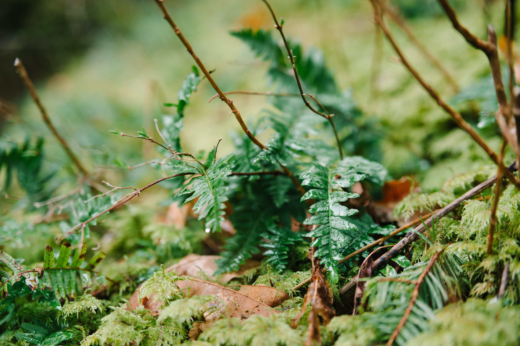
Hey, how wide's the green fern frond seen at (331,206) in centimetres? Round it.
Answer: ~5 cm
What's the depth of the fern stem seen at (413,298) in this frame in centimetres? Round it.
Answer: ~22 cm
is the brown stick seen at (422,229) thinner than 2 cm across
Reply YES or NO.
Answer: YES
